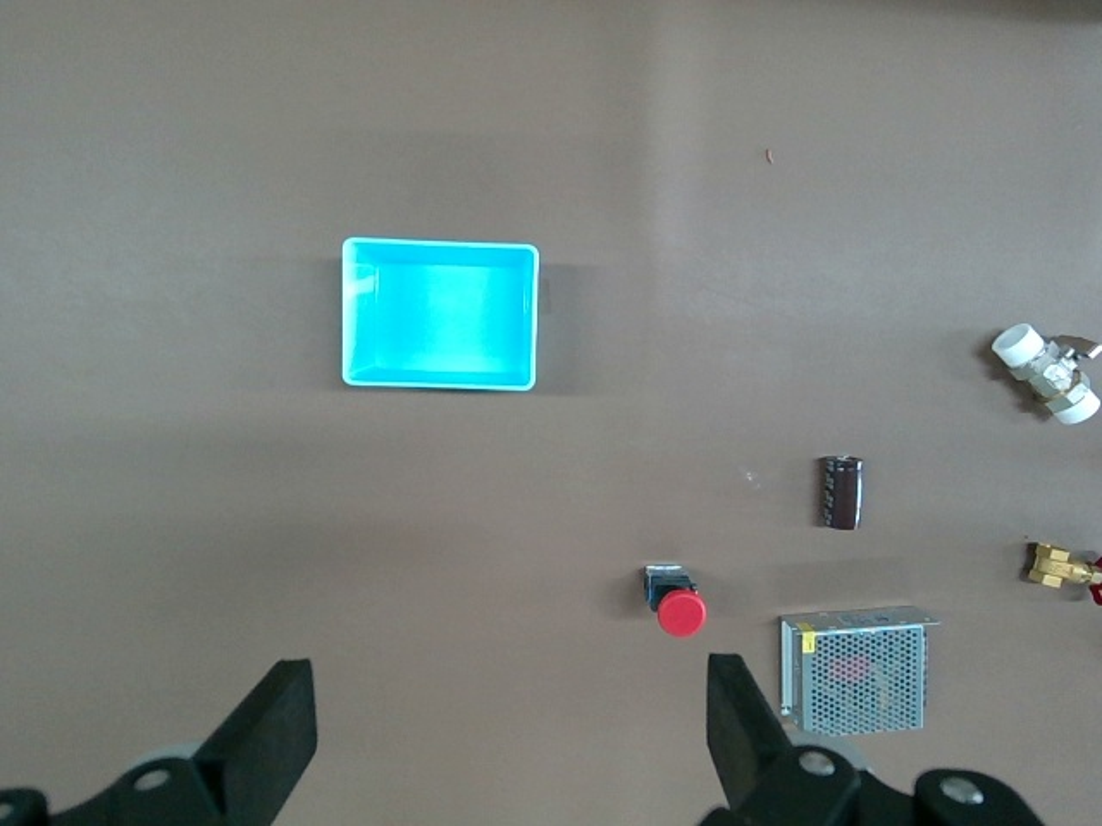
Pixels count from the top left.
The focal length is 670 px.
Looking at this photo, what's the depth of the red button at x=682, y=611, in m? 0.526 m
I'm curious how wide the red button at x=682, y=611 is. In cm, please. 3.9 cm
